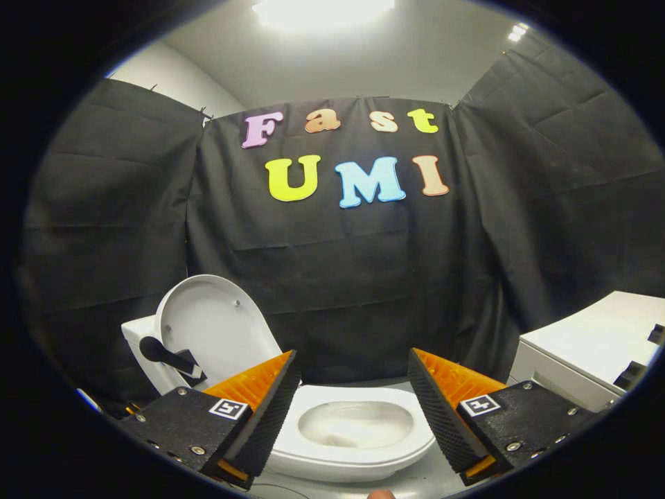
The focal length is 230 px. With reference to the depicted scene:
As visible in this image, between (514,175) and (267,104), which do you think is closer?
(514,175)

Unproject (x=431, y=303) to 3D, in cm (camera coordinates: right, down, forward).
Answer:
(56.4, 35.2, 117.8)

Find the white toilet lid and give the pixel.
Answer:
(215,329)

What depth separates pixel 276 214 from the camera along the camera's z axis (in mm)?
1262

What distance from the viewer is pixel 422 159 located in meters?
1.302

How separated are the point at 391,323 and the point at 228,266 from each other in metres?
0.984

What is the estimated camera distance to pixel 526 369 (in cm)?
28.5

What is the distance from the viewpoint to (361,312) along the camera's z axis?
1181 mm

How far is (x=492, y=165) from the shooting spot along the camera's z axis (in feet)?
3.241

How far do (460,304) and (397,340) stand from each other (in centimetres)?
45.6

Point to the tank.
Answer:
(139,346)

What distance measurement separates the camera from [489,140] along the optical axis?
3.236 feet

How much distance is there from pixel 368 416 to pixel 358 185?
1.275 m

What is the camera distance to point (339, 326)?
1177 millimetres

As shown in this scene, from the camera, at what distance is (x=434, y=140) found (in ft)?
4.365

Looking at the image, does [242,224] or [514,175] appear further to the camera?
[242,224]

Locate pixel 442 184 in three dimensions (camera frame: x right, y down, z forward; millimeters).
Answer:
(681, -486, 1264)

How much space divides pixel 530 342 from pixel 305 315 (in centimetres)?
106.6

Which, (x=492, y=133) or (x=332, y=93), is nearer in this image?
(x=492, y=133)
